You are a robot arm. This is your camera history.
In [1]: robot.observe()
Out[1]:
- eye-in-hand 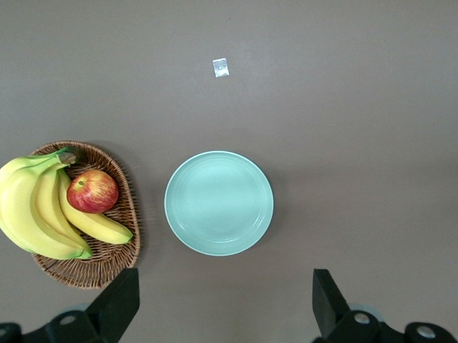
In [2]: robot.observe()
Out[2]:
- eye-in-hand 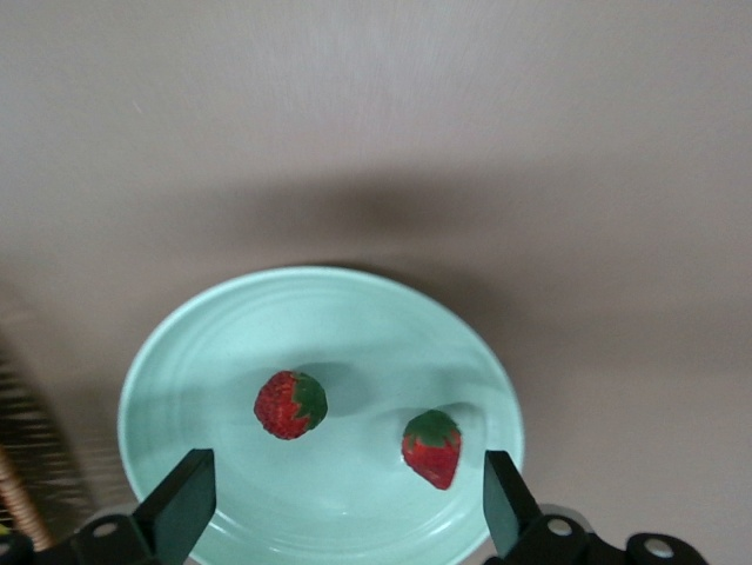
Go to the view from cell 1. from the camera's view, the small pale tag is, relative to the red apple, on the right.
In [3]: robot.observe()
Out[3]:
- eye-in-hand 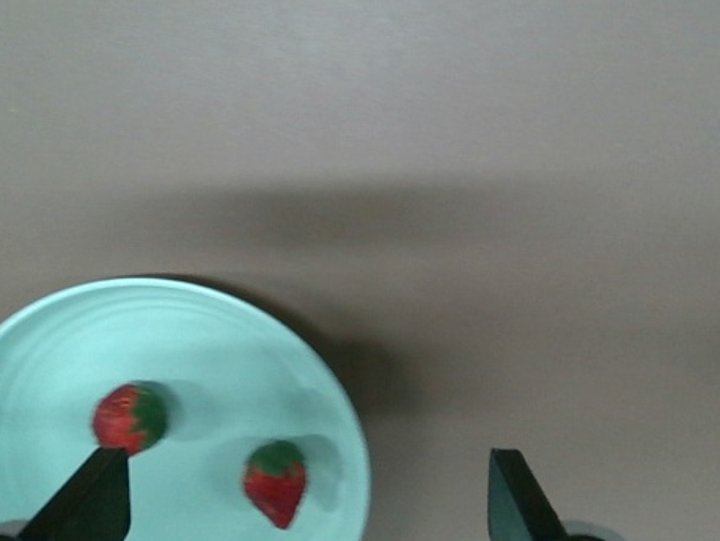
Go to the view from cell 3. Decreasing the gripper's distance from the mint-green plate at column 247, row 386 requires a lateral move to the left.
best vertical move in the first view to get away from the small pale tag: down
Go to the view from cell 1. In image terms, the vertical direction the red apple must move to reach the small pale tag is up.
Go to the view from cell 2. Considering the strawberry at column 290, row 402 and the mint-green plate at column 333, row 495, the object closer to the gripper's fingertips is the strawberry.
